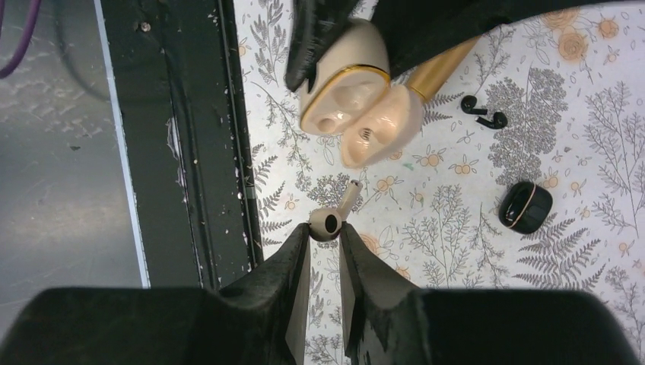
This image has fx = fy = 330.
Any idea how wide the black charging case at [527, 203] is? In inches, please. Digits only. 1.7
Please tell me the depth of the black charging case at [527, 203] as seen from the camera. In inches, please. Digits only. 13.1
What is the direct line distance between the cream earbud at [328, 218] and the black charging case at [527, 203]? In inches, please. Digits only. 11.2
